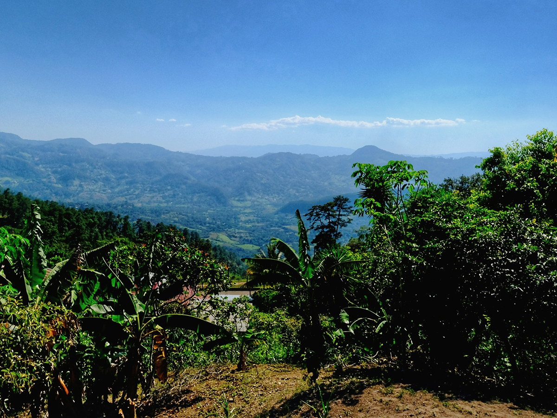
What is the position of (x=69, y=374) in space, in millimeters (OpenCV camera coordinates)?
(-4520, 3577, 7289)

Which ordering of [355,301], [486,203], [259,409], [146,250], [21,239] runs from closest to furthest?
[21,239], [259,409], [146,250], [355,301], [486,203]

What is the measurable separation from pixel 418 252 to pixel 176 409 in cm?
737

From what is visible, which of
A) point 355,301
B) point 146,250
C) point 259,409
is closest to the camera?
point 259,409

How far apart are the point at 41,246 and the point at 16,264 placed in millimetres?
653

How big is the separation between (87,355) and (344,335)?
258 inches

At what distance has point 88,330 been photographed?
7.40 m

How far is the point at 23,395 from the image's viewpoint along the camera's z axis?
22.0ft

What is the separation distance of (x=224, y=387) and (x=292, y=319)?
4847 millimetres

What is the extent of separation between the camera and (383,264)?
366 inches

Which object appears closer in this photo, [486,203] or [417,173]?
[417,173]

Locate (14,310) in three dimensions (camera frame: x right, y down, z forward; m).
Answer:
(-3.87, 1.48, 4.94)

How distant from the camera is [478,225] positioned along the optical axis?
7402 millimetres

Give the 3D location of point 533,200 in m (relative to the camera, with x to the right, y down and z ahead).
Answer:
(9.60, -0.32, 12.70)

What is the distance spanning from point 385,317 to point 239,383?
4.68m

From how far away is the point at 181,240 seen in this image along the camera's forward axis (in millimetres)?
9789

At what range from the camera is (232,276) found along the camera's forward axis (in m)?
12.3

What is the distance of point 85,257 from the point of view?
784 centimetres

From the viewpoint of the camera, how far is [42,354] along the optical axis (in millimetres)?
5793

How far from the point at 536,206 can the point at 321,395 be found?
10.5 meters

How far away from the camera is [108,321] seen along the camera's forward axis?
7.48m

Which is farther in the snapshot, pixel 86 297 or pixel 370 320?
pixel 370 320

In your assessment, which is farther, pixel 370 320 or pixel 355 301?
pixel 355 301
